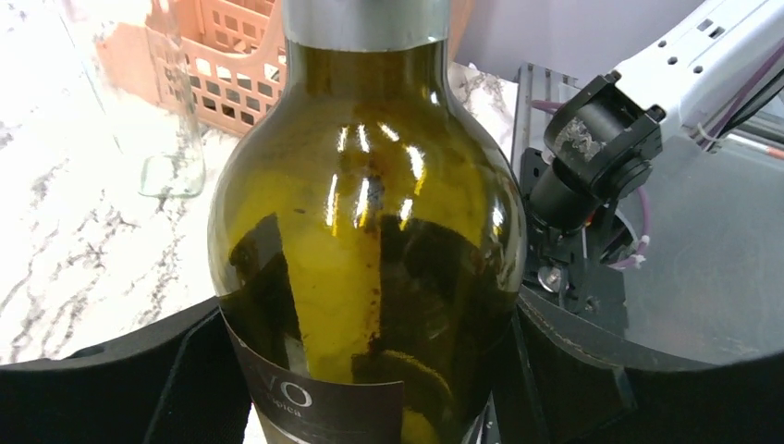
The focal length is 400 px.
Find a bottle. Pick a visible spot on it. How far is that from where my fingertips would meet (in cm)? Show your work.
Where the fingertips would meet: at (376, 277), depth ≈ 14.9 cm
Bottle: at (366, 244), depth ≈ 7.2 cm
Ahead = object depth − fingertip depth = 7.2 − 14.9 = -7.7 cm
Right of the fingertips ≈ 0.2 cm
Down from the fingertips ≈ -1.6 cm
Straight-line distance = √(ahead² + right² + down²) = √((-7.7)² + 0.2² + (-1.6)²) = 7.9 cm
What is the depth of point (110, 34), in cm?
23.9
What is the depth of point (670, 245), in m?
0.450
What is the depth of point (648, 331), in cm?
37.1
